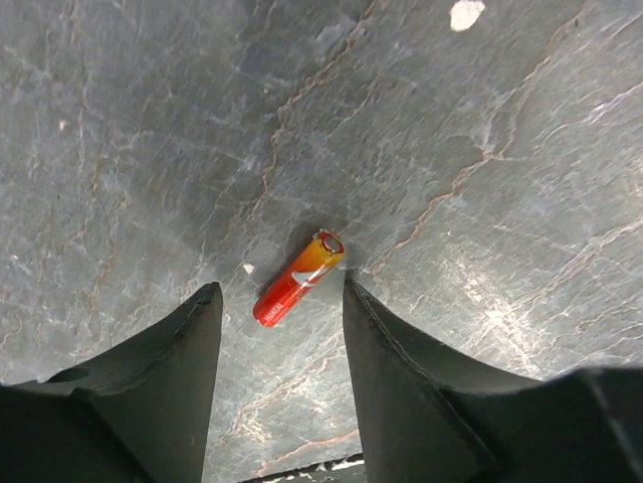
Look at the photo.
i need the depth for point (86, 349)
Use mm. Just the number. 194
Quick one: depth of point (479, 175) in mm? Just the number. 121
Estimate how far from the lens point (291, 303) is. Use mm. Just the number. 153
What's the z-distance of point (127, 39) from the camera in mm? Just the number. 106
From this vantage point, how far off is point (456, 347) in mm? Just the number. 165
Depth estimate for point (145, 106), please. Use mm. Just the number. 117
